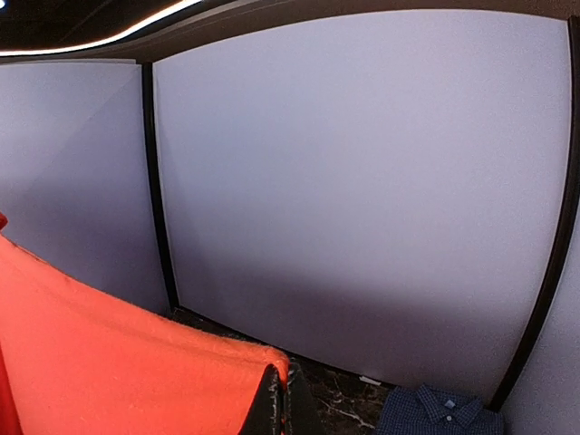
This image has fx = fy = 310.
> What's the straight distance from the blue-and-white checked collared shirt at pixel 439,412 over to point 58,171? Measure in inches. Digits only.
46.4
> What's the distance from my viewpoint to point 423,138? Measure in inches. Digits only.
22.7
> Tell me which of the blue-and-white checked collared shirt at pixel 439,412 and point 58,171 sits nearer to the lens.
blue-and-white checked collared shirt at pixel 439,412
> Which is nearest the camera out of point 257,188 and point 485,193?
point 485,193
> Range to point 466,36? Measure in inches. Digits only.
18.3
> need distance point 120,86 to point 423,138
Measure in inches. Digits only.
36.3
